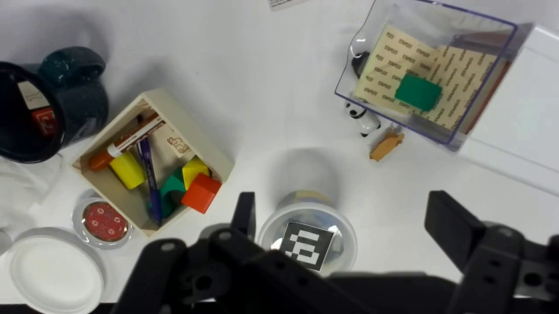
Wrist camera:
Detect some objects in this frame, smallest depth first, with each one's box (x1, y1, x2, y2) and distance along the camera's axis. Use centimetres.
red block: [182, 173, 222, 214], 35.2 cm
clear plastic cup: [257, 191, 357, 276], 37.6 cm
dark green mug: [0, 47, 108, 163], 37.6 cm
yellow block: [182, 156, 210, 190], 37.6 cm
red block: [31, 107, 57, 136], 38.0 cm
small brown animal figurine: [167, 137, 190, 154], 39.4 cm
orange brown marker: [89, 113, 166, 171], 39.7 cm
panda figurine: [345, 102, 381, 137], 40.0 cm
small brown animal figurine: [369, 131, 404, 162], 40.2 cm
green block: [147, 167, 186, 218], 41.1 cm
blue pen: [139, 138, 162, 226], 41.1 cm
yellow block: [110, 150, 146, 189], 41.3 cm
wooden box: [72, 89, 234, 237], 41.4 cm
clear plastic cup: [0, 154, 63, 214], 45.0 cm
white round lid: [5, 236, 104, 314], 51.3 cm

